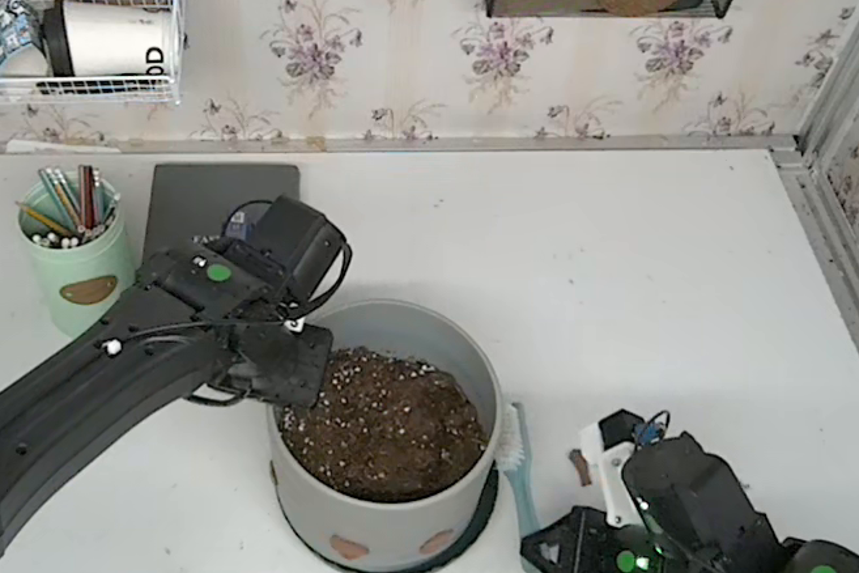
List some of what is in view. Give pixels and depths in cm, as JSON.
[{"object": "white cup black rim", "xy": [77, 39], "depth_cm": 94.9}, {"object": "dark grey book", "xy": [185, 198], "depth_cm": 113.5}]
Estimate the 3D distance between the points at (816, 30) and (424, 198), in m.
0.51
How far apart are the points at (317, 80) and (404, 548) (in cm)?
60.8
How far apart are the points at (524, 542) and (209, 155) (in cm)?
66.0
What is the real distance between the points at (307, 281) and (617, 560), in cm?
30.1
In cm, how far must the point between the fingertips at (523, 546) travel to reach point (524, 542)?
0.8
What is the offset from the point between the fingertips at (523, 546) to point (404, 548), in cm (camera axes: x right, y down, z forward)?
-9.9, 0.6, 1.2
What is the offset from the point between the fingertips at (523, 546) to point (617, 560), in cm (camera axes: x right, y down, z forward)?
4.6, -2.6, -11.0
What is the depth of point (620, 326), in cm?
105.8
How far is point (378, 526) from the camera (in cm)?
81.2
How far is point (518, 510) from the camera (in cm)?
82.6
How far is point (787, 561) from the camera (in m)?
0.60
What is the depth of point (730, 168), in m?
1.22
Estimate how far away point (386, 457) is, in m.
0.85
